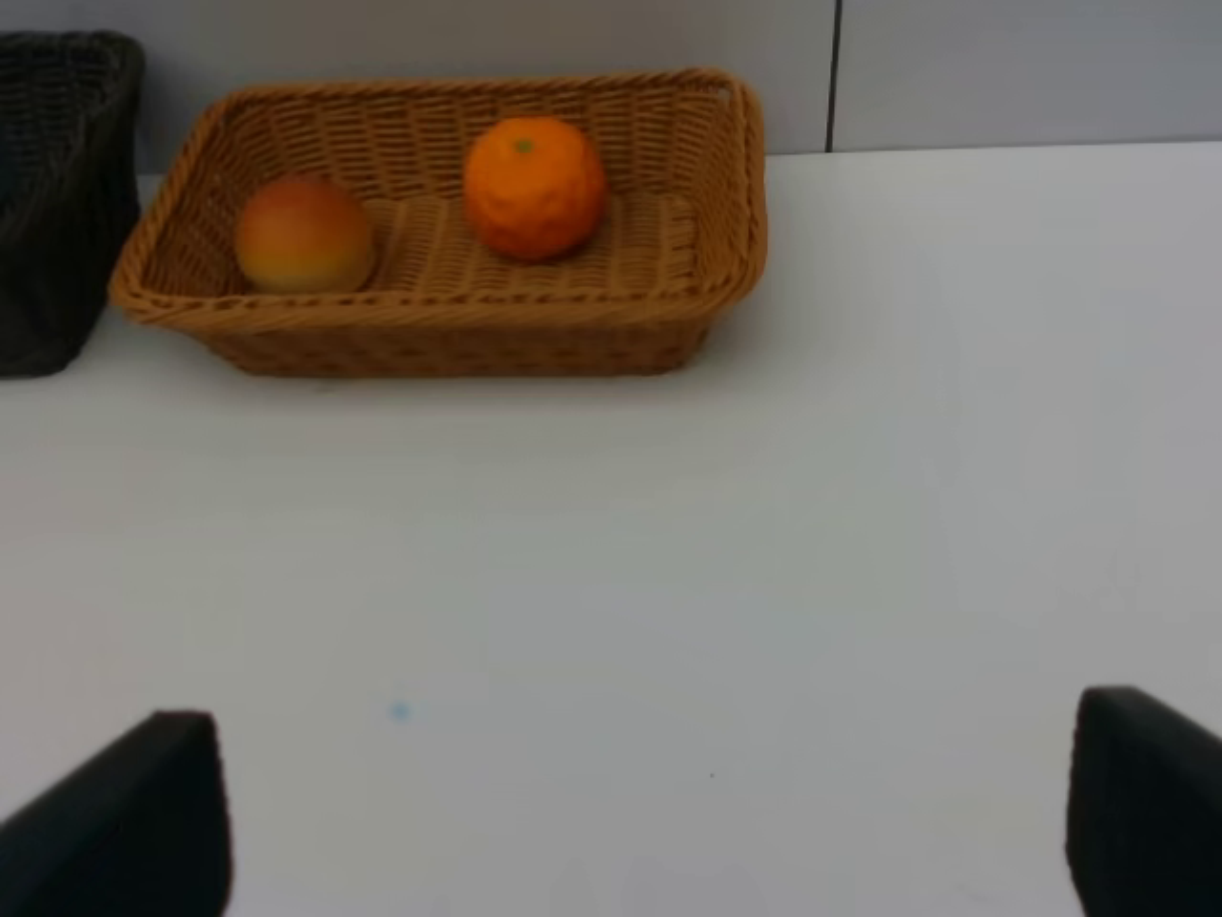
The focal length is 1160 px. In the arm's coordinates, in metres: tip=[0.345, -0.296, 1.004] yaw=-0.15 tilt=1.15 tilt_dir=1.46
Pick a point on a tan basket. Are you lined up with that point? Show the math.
Tan basket: at (631, 304)
Going straight down, the gripper lands: below the picture
Gap right in the picture ≈ -0.003 m
Gap up in the picture ≈ 0.320 m
Picture right, in the arm's axes = (cos(yaw), sin(yaw)) = (cos(-0.15), sin(-0.15)) = (0.989, -0.149)
Picture up, in the arm's axes = (-sin(yaw), cos(yaw)) = (0.149, 0.989)
Move = gap right * picture right + gap up * picture up = -0.003 * (0.989, -0.149) + 0.320 * (0.149, 0.989) = (0.045, 0.317) m
Target = tip + move = (0.345, -0.296) + (0.045, 0.317) = (0.390, 0.021) m
Length of the move = sqrt(0.045^2 + 0.317^2) = 0.320 m
Lined up (within 0.02 m)? 0.320 >= 0.02, so no
